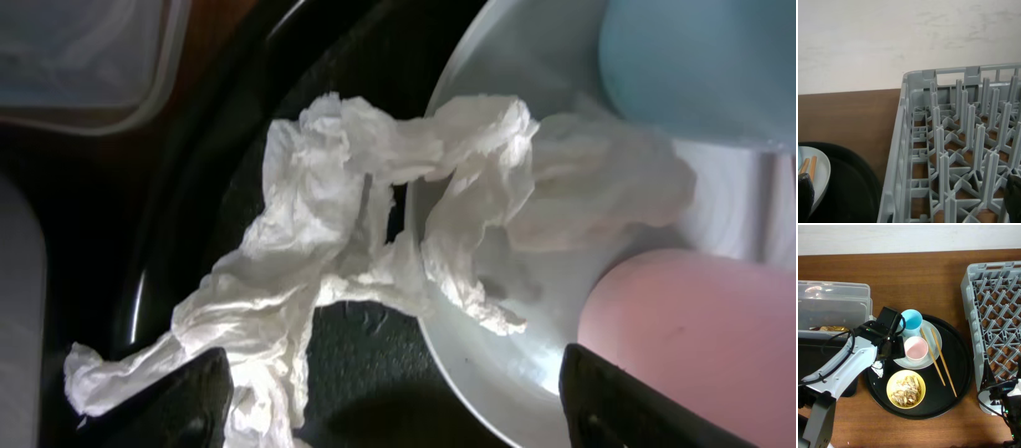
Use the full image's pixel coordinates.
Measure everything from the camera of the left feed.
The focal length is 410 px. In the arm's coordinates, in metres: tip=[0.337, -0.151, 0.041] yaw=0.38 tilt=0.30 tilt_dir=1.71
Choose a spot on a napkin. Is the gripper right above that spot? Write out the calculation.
Napkin: pixel (361, 212)
Going straight down, the gripper lands at: (386, 298)
Offset right in the picture ~ -0.008 m
Offset up in the picture ~ 0.033 m
Picture right, in the arm's axes = (cos(yaw), sin(yaw)) = (cos(0.38), sin(0.38)) = (0.929, 0.371)
Picture up, in the arm's axes = (-sin(yaw), cos(yaw)) = (-0.371, 0.929)
Move = offset right * picture right + offset up * picture up = -0.008 * (0.929, 0.371) + 0.033 * (-0.371, 0.929) = (-0.020, 0.028) m
New position = tip + move = (0.337, -0.151) + (-0.020, 0.028) = (0.317, -0.123) m
Distance to move = sqrt((-0.020)**2 + 0.028**2) = 0.034 m
Lined up (within 0.02 m)? 0.034 >= 0.02, so no
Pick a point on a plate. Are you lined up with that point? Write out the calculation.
Plate: pixel (523, 348)
Going straight down, the gripper lands at: (386, 298)
Offset right in the picture ~ 0.050 m
Offset up in the picture ~ -0.020 m
Picture right, in the arm's axes = (cos(yaw), sin(yaw)) = (cos(0.38), sin(0.38)) = (0.929, 0.371)
Picture up, in the arm's axes = (-sin(yaw), cos(yaw)) = (-0.371, 0.929)
Move = offset right * picture right + offset up * picture up = 0.050 * (0.929, 0.371) + (-0.020) * (-0.371, 0.929) = (0.054, 0.000) m
New position = tip + move = (0.337, -0.151) + (0.054, 0.000) = (0.391, -0.151) m
Distance to move = sqrt(0.054**2 + 0.000**2) = 0.054 m
Lined up (within 0.02 m)? 0.054 >= 0.02, so no
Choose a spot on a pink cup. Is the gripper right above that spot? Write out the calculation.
Pink cup: pixel (696, 336)
Going straight down, the gripper lands at: (386, 298)
Offset right in the picture ~ 0.073 m
Offset up in the picture ~ 0.007 m (measured in the arm's xy plane; from this camera angle, the point appears below the landing spot)
Picture right, in the arm's axes = (cos(yaw), sin(yaw)) = (cos(0.38), sin(0.38)) = (0.929, 0.371)
Picture up, in the arm's axes = (-sin(yaw), cos(yaw)) = (-0.371, 0.929)
Move = offset right * picture right + offset up * picture up = 0.073 * (0.929, 0.371) + 0.007 * (-0.371, 0.929) = (0.065, 0.034) m
New position = tip + move = (0.337, -0.151) + (0.065, 0.034) = (0.402, -0.117) m
Distance to move = sqrt(0.065**2 + 0.034**2) = 0.073 m
Lined up (within 0.02 m)? 0.073 >= 0.02, so no
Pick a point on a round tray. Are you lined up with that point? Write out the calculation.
Round tray: pixel (236, 138)
Going straight down, the gripper lands at: (386, 298)
Offset right in the picture ~ -0.046 m
Offset up in the picture ~ 0.054 m
Picture right, in the arm's axes = (cos(yaw), sin(yaw)) = (cos(0.38), sin(0.38)) = (0.929, 0.371)
Picture up, in the arm's axes = (-sin(yaw), cos(yaw)) = (-0.371, 0.929)
Move = offset right * picture right + offset up * picture up = -0.046 * (0.929, 0.371) + 0.054 * (-0.371, 0.929) = (-0.063, 0.033) m
New position = tip + move = (0.337, -0.151) + (-0.063, 0.033) = (0.274, -0.118) m
Distance to move = sqrt((-0.063)**2 + 0.033**2) = 0.071 m
Lined up (within 0.02 m)? 0.071 >= 0.02, so no
